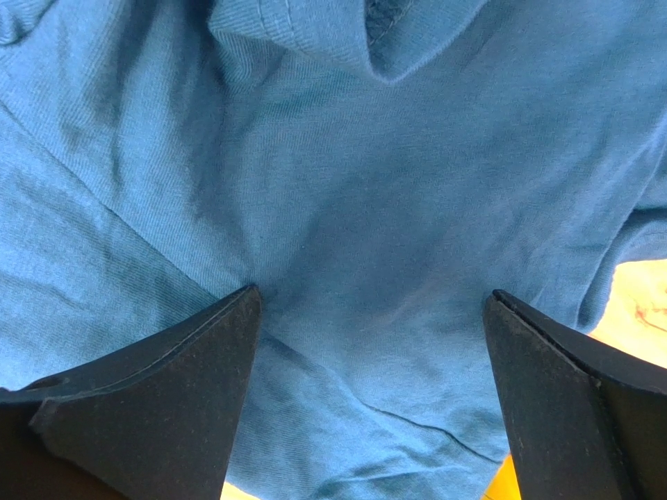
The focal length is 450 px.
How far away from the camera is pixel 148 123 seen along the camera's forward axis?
0.122 m

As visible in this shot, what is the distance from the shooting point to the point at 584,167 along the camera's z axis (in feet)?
0.447

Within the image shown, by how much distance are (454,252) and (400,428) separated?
3.06 inches

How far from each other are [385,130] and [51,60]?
87 millimetres

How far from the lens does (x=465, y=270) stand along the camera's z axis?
0.494 ft

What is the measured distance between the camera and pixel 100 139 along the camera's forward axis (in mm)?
123

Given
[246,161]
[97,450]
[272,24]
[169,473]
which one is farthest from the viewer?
[246,161]

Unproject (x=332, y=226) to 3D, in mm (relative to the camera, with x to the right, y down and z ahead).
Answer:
(0, -7, 144)

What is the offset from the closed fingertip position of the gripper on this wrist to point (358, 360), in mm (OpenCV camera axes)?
(-3, 23, 11)

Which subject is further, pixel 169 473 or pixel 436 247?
pixel 436 247

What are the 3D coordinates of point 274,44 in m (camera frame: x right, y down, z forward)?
(-0.015, -0.054, 0.119)

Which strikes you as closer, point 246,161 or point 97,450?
point 97,450

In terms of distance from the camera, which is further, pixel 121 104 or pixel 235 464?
pixel 235 464

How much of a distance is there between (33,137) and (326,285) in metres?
0.091

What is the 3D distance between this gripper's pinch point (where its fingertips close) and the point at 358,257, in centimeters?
1.5

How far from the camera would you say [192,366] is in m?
0.101

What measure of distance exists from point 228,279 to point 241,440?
2.63 inches

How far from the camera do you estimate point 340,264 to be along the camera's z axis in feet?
0.485

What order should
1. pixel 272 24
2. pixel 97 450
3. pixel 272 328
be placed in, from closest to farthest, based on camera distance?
1. pixel 97 450
2. pixel 272 24
3. pixel 272 328

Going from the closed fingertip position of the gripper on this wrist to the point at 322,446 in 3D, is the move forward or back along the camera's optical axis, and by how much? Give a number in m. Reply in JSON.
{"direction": "forward", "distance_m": 0.032}

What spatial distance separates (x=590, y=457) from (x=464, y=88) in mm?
100

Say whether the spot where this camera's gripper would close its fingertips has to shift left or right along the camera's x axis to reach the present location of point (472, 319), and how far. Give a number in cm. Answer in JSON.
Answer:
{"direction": "right", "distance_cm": 3.8}

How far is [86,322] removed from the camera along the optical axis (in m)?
0.148

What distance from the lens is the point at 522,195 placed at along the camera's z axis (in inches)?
5.52

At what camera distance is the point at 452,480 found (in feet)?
0.611

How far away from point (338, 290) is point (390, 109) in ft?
0.198

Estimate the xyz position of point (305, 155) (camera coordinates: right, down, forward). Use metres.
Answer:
(-0.008, -0.028, 0.133)
